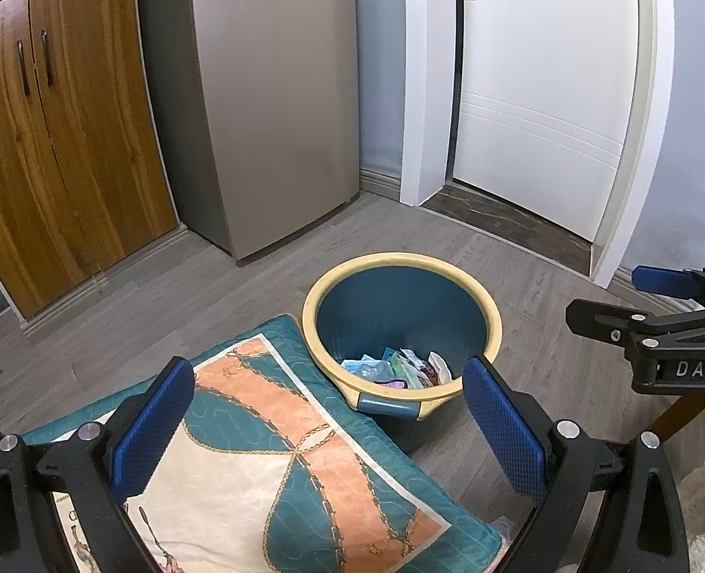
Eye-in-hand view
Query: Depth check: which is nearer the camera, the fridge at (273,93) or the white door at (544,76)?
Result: That's the fridge.
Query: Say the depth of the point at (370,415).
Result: 34.7 cm.
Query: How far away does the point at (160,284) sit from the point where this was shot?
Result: The depth is 85.8 cm.
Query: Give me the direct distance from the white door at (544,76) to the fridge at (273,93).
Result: Roughly 95.0 cm in a straight line.
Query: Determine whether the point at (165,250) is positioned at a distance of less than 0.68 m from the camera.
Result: no
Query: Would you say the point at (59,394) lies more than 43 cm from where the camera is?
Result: yes
